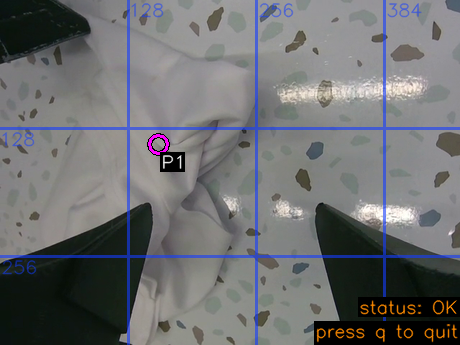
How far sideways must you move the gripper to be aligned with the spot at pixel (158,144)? Left 5.9 cm
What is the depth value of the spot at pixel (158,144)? Approximately 21.9 cm
